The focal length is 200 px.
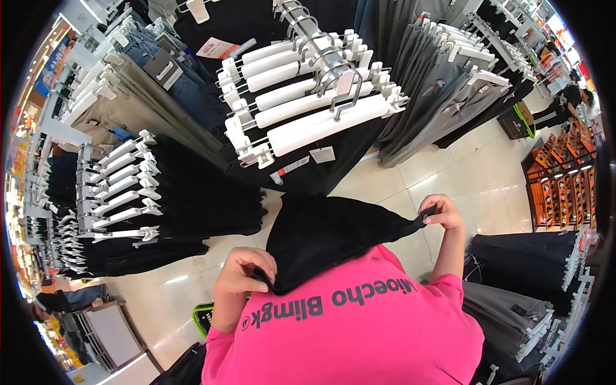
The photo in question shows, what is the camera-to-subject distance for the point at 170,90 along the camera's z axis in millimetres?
439

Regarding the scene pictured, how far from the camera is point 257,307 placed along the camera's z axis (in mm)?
234

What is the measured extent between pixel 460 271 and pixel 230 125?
1.787 ft

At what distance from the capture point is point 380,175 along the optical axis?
54.69 inches

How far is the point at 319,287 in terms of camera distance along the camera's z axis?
234 mm

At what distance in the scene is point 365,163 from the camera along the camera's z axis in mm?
1425

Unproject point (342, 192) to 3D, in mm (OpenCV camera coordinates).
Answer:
(234, 20, 1379)

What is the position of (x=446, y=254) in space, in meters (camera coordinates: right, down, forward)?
(0.312, 0.149, 0.354)

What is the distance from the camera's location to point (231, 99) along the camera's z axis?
0.281 meters

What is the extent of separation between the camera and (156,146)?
345 millimetres

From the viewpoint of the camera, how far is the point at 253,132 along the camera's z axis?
289mm

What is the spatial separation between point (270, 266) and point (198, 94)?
0.625 m

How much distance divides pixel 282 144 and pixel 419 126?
2.155 feet

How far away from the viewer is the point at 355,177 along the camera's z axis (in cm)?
138.5

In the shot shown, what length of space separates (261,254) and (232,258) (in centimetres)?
4.9

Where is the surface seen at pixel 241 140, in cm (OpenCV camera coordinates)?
(-10.1, -7.1, 27.3)
